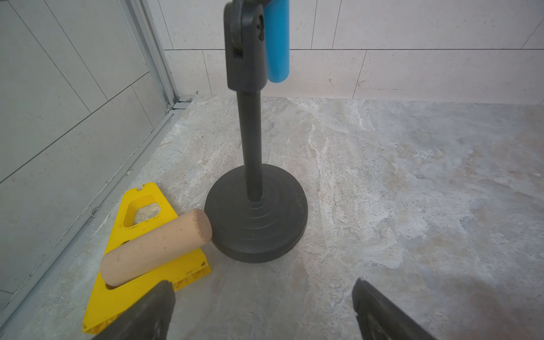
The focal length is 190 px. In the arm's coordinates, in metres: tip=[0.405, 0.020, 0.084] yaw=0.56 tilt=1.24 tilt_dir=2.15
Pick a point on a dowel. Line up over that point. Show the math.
Dowel: pixel (156, 247)
Going straight down, the gripper lands at: (267, 317)
Error right in the picture ≈ -0.083 m
Error up in the picture ≈ 0.037 m
Picture right, in the arm's axes = (cos(yaw), sin(yaw)) = (cos(0.56), sin(0.56)) = (0.847, 0.531)
Picture up, in the arm's axes = (-sin(yaw), cos(yaw)) = (-0.531, 0.847)
Move = error right * picture right + error up * picture up = -0.083 * (0.847, 0.531) + 0.037 * (-0.531, 0.847) = (-0.090, -0.013) m
New position = tip + move = (0.405, 0.020) + (-0.090, -0.013) = (0.315, 0.007) m
Distance to move = sqrt((-0.090)^2 + (-0.013)^2) = 0.091 m
Lined up before moving (within 0.02 m)? 0.091 >= 0.02, so no
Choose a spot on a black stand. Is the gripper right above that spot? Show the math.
Black stand: pixel (255, 224)
Going straight down, the gripper lands at: (267, 317)
Error right in the picture ≈ -0.009 m
Error up in the picture ≈ 0.065 m
Picture right, in the arm's axes = (cos(yaw), sin(yaw)) = (cos(0.56), sin(0.56)) = (0.847, 0.531)
Picture up, in the arm's axes = (-sin(yaw), cos(yaw)) = (-0.531, 0.847)
Move = error right * picture right + error up * picture up = -0.009 * (0.847, 0.531) + 0.065 * (-0.531, 0.847) = (-0.042, 0.050) m
New position = tip + move = (0.405, 0.020) + (-0.042, 0.050) = (0.363, 0.070) m
Distance to move = sqrt((-0.042)^2 + 0.050^2) = 0.065 m
Lined up (within 0.02 m)? 0.065 >= 0.02, so no
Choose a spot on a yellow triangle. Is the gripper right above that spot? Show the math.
Yellow triangle: pixel (118, 303)
Going straight down, the gripper lands at: (267, 317)
Error right in the picture ≈ -0.112 m
Error up in the picture ≈ 0.006 m
Picture right, in the arm's axes = (cos(yaw), sin(yaw)) = (cos(0.56), sin(0.56)) = (0.847, 0.531)
Picture up, in the arm's axes = (-sin(yaw), cos(yaw)) = (-0.531, 0.847)
Move = error right * picture right + error up * picture up = -0.112 * (0.847, 0.531) + 0.006 * (-0.531, 0.847) = (-0.098, -0.054) m
New position = tip + move = (0.405, 0.020) + (-0.098, -0.054) = (0.307, -0.034) m
Distance to move = sqrt((-0.098)^2 + (-0.054)^2) = 0.112 m
Lined up (within 0.02 m)? 0.112 >= 0.02, so no
